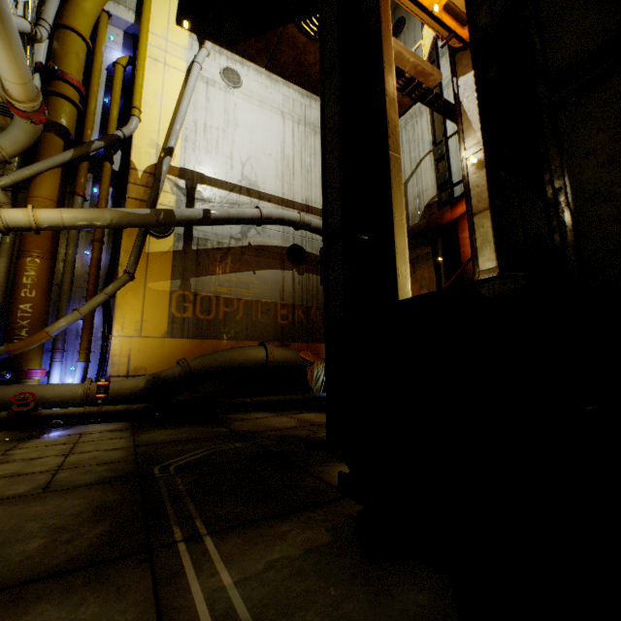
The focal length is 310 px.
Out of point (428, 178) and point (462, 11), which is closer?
point (462, 11)

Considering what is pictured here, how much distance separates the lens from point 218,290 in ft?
32.6

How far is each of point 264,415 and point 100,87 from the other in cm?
1099

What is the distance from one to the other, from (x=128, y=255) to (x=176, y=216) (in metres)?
1.83

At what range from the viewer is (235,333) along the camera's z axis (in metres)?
9.96

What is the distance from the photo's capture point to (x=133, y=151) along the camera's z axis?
9.30m

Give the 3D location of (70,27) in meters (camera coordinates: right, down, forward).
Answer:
(-6.69, -7.88, 8.65)

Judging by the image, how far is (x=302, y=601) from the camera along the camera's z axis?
143 centimetres

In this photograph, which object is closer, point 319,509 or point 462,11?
point 319,509

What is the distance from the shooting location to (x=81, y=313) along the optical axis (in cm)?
760

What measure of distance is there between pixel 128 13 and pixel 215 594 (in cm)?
1475

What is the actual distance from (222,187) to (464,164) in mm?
7404

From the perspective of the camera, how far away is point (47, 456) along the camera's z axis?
3.92 metres

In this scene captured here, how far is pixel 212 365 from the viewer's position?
822cm

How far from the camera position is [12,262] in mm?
7828

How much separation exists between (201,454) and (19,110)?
827cm

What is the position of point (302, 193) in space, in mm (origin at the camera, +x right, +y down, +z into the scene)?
(-325, -4607, 12234)

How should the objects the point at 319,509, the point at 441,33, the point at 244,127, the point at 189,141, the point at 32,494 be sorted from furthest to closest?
the point at 244,127 > the point at 189,141 > the point at 441,33 > the point at 32,494 > the point at 319,509

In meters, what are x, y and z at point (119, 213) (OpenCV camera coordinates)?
(-4.75, -2.41, 7.74)

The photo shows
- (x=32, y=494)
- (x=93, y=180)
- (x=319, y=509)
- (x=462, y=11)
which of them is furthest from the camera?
(x=93, y=180)

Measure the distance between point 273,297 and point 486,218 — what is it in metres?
6.74

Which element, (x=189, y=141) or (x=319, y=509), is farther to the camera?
(x=189, y=141)

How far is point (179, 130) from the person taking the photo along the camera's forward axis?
9641mm
